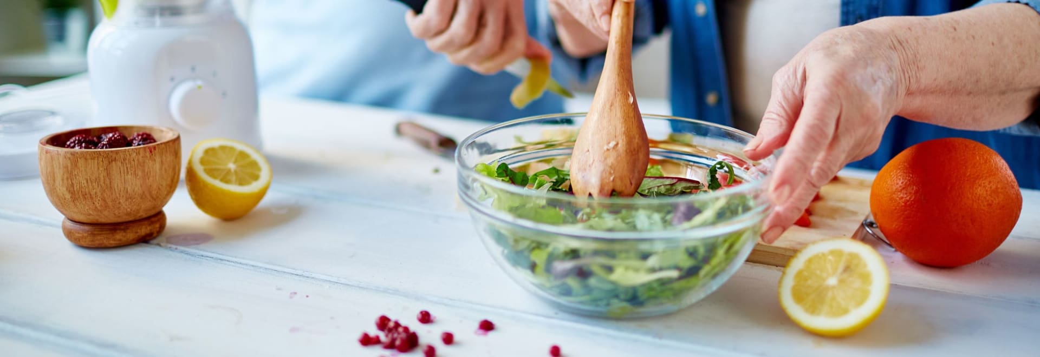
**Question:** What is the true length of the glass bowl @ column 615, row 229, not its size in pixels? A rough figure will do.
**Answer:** ~19 cm

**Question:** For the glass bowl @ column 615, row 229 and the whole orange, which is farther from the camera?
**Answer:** the whole orange

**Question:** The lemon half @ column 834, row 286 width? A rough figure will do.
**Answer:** ~6 cm

